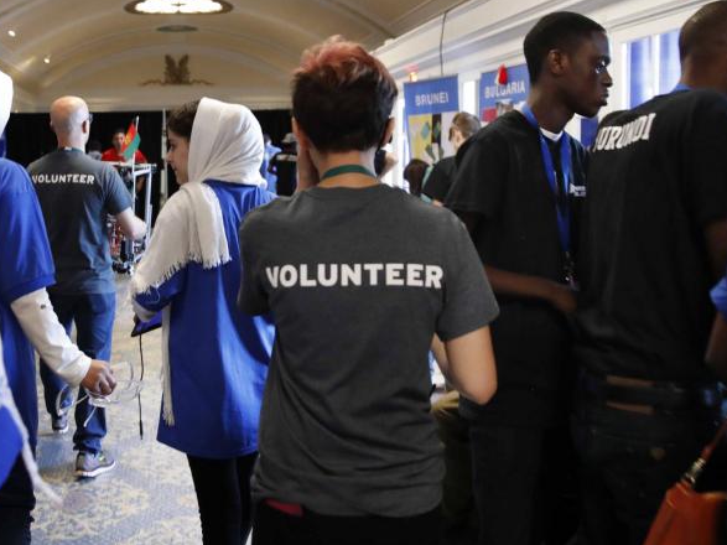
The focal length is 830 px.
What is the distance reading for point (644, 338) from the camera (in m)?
1.58

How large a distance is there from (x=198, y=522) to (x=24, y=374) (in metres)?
1.53

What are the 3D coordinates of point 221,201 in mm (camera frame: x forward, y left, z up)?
(2181, 377, 188)

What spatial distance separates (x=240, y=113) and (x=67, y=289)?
1.93 m

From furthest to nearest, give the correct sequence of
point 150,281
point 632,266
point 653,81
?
point 653,81, point 150,281, point 632,266

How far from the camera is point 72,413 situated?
15.2 ft

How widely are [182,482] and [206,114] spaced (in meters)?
2.11

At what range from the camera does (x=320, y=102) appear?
52.1 inches

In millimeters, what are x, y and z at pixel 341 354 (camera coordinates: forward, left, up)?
(1292, 35, -128)

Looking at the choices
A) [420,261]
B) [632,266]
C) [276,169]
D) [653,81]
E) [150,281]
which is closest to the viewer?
[420,261]

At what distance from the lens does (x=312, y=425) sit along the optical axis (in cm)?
131

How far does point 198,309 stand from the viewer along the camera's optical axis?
213 centimetres

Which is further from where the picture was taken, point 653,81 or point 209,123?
point 653,81

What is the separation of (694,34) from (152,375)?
4.74 m

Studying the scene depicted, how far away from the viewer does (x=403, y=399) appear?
51.9 inches

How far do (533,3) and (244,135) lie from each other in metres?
4.51

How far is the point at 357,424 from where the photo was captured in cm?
129

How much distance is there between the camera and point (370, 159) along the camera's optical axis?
1.39 meters

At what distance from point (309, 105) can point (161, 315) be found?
1103 millimetres

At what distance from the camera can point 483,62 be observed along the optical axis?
742 cm

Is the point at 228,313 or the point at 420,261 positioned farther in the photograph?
the point at 228,313

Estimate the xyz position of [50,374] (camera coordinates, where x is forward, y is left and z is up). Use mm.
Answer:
(4030, 1551, -506)

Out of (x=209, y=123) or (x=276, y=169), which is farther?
(x=276, y=169)
